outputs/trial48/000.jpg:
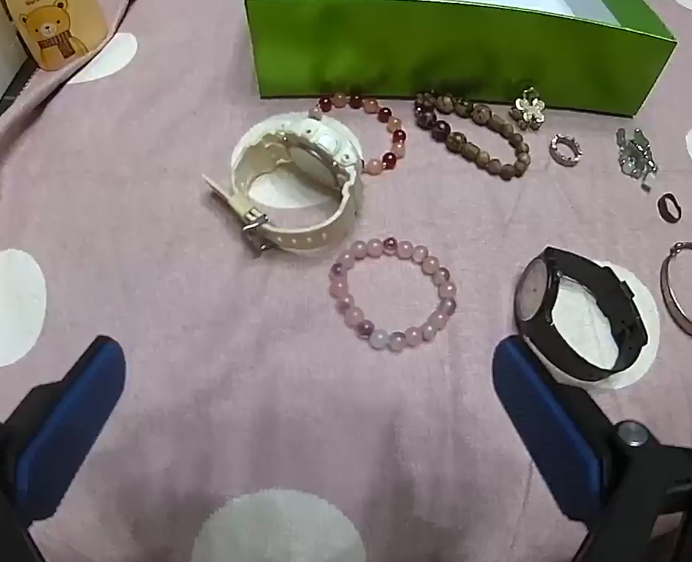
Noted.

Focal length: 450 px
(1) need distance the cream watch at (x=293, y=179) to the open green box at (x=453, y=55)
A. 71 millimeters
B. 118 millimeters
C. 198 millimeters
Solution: B
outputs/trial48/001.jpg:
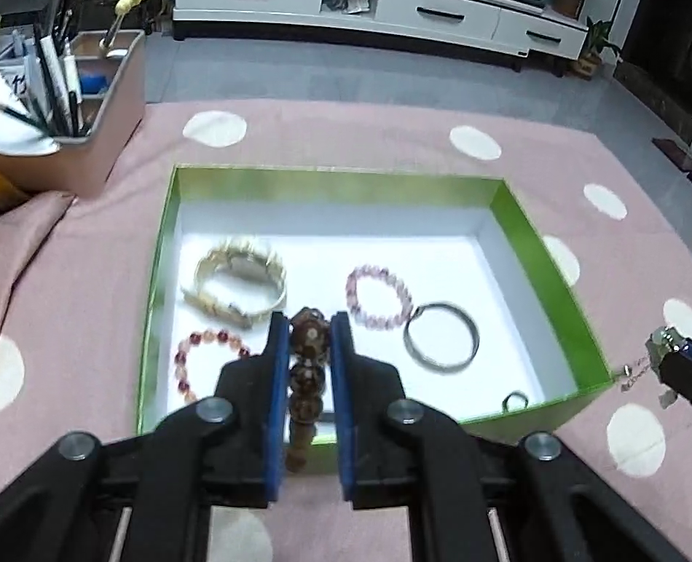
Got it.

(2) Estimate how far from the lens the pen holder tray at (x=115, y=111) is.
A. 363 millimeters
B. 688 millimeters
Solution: A
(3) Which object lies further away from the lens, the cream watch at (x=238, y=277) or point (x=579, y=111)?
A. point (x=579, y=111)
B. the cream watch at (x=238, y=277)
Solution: A
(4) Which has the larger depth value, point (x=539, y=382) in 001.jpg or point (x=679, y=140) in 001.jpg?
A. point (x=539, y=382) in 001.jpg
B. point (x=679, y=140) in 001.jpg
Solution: B
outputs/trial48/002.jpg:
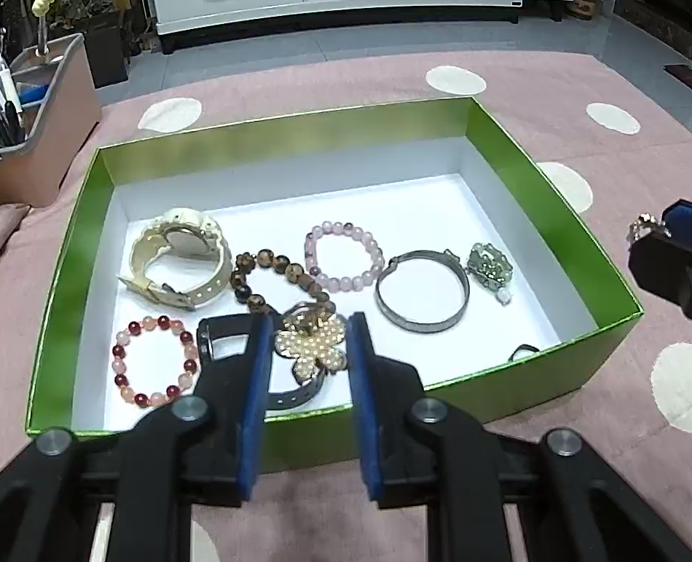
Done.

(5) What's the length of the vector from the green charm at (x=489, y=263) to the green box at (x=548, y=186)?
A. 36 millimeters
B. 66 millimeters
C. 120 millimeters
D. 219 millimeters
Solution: B
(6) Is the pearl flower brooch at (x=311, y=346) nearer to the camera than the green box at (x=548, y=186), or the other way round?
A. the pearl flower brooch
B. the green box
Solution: A
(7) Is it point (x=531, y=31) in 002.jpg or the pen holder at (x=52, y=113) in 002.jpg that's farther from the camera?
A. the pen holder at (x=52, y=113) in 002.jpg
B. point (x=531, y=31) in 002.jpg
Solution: B
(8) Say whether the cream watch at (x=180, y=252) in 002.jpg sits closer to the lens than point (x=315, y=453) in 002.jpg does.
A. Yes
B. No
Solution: B
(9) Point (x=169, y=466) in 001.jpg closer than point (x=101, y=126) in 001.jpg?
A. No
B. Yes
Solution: B
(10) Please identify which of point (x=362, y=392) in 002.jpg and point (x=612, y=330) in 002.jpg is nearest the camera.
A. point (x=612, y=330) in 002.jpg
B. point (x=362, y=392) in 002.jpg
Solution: B
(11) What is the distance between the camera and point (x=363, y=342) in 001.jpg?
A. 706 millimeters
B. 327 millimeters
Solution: B
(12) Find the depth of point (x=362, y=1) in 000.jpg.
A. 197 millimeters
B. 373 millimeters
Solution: A
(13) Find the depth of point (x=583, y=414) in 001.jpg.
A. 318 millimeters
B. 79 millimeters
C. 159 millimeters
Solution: A
